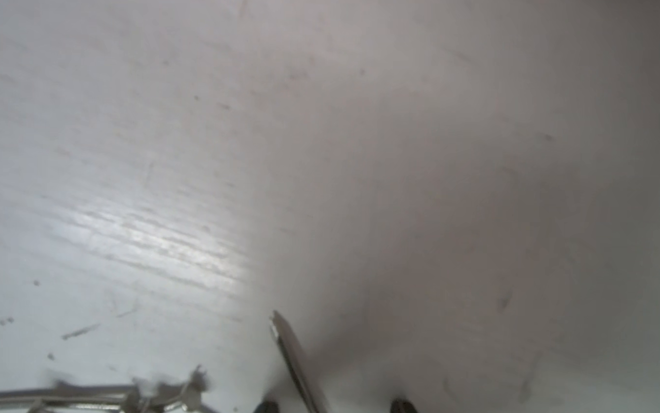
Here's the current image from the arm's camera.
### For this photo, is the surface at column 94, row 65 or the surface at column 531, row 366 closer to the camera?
The surface at column 94, row 65 is closer.

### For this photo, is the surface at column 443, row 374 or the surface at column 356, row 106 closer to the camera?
The surface at column 356, row 106 is closer.

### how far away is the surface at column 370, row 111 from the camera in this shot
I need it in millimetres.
Estimated at 67 millimeters.

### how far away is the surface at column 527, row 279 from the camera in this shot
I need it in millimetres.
Looks like 79 millimeters.

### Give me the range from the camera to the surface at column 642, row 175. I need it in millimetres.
It's about 72 millimeters away.

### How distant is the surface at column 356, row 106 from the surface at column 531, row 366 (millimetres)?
It's about 80 millimeters.

